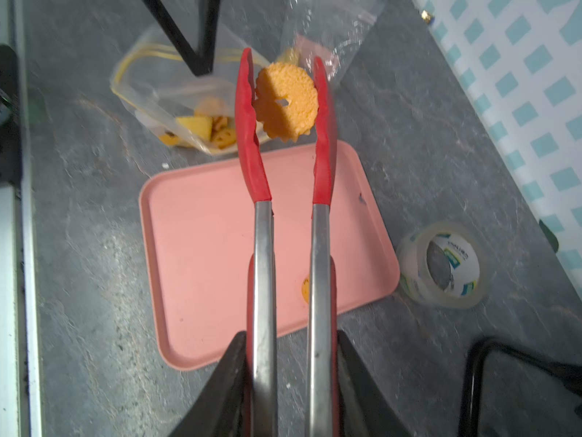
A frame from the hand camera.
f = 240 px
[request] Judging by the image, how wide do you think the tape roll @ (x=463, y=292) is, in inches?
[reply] Around 4 in
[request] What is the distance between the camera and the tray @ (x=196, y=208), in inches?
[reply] Around 13 in
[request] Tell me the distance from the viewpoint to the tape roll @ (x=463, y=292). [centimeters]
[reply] Around 31 cm
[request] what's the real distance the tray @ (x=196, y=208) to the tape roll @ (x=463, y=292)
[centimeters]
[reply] Around 36 cm
